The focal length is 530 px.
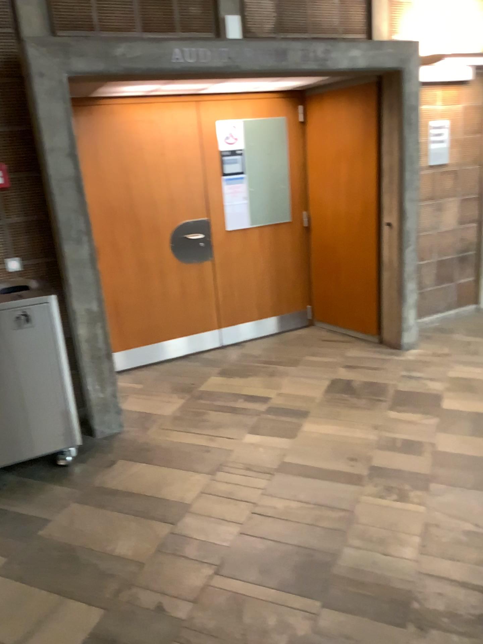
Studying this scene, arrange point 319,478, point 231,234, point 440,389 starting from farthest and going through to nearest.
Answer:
point 231,234 → point 440,389 → point 319,478

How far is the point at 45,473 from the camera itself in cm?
294

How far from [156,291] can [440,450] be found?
251 cm

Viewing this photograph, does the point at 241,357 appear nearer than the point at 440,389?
No

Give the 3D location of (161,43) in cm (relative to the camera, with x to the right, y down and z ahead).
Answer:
(-45, -154, 300)

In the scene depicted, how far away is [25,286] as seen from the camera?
10.6 feet

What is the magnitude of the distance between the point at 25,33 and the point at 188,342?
8.46ft

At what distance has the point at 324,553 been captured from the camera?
2.18m

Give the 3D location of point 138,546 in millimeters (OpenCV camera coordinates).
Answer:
(-444, 1006, 2311)

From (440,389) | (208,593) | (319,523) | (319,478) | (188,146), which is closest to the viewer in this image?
(208,593)

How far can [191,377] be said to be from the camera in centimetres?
412

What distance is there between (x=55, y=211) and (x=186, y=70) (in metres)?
1.11

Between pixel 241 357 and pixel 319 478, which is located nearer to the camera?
pixel 319 478

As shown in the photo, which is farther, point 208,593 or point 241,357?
point 241,357

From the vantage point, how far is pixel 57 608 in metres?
2.02

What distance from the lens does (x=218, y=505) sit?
255 cm

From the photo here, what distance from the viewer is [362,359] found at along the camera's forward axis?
4.17m

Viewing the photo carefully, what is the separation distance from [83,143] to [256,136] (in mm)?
1444

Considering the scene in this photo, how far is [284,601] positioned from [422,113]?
385 centimetres

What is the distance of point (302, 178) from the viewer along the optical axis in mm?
4727

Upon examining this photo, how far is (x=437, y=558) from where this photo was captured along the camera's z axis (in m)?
2.10

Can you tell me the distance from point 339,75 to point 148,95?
4.58ft

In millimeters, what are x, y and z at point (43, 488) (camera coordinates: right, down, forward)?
(-1045, 916, 2807)
